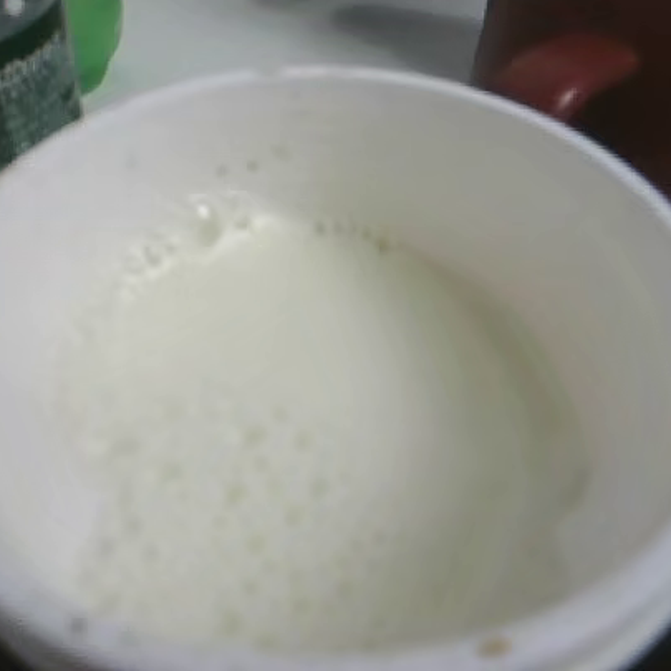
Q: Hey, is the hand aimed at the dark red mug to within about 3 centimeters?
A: No
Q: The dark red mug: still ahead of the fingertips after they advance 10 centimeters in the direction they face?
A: No
